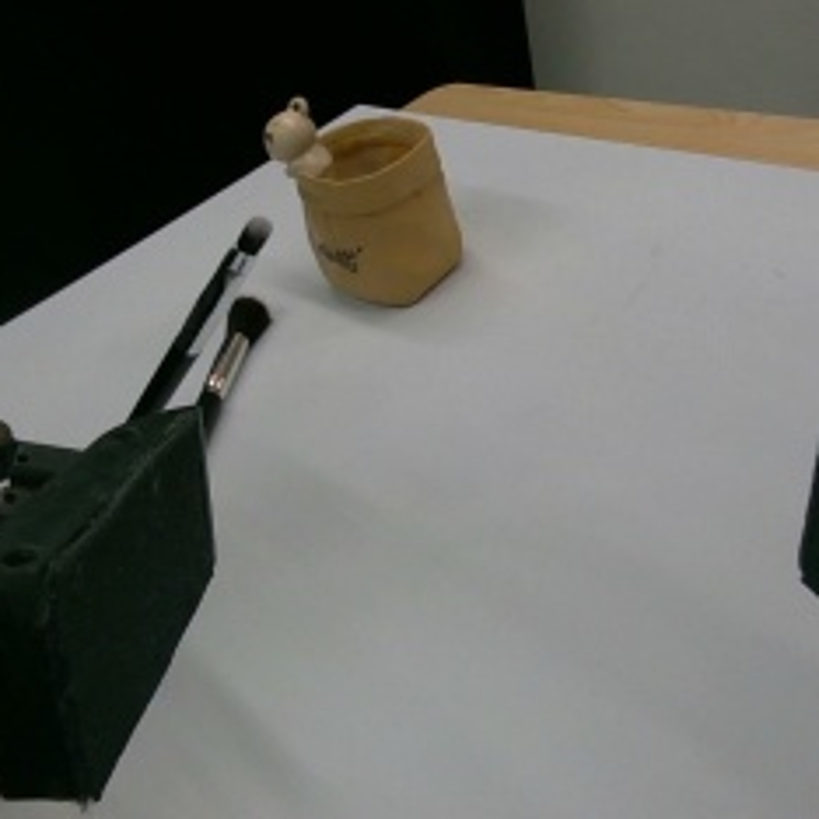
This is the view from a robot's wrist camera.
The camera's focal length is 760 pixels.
| the cup at x=379, y=208 measured length | 10 cm |
| the cup at x=379, y=208 aperture needed | 7 cm |
| depth at the cup at x=379, y=208 | 37 cm |
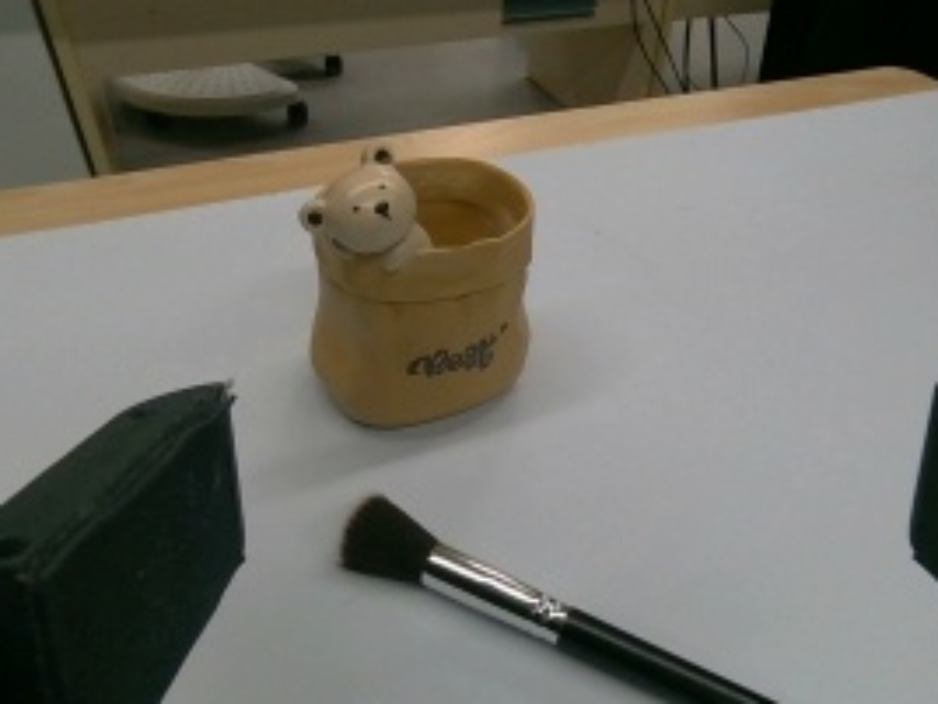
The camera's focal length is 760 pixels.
| the tan bear-faced cup at x=425, y=302 measured length | 10 cm |
| the tan bear-faced cup at x=425, y=302 aperture needed | 7 cm |
| depth at the black powder brush at x=579, y=625 | 22 cm |
